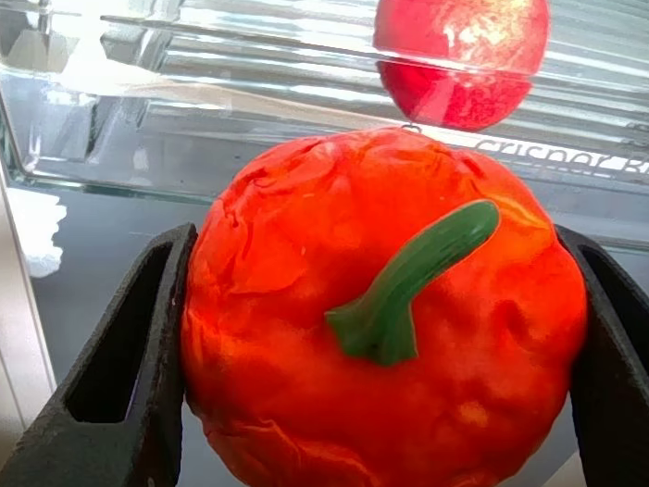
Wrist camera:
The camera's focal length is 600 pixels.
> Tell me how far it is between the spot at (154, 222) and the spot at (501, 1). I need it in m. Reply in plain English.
As the crow flies, the spot at (154, 222) to the spot at (501, 1) is 0.316m.
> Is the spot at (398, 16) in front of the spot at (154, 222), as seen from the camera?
Yes
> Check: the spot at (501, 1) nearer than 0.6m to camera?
Yes
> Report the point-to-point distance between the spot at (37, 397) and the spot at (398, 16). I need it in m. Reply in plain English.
The distance from the spot at (37, 397) to the spot at (398, 16) is 0.745m.
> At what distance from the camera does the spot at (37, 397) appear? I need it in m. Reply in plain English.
Relative to the camera, the spot at (37, 397) sits at a depth of 0.808m.
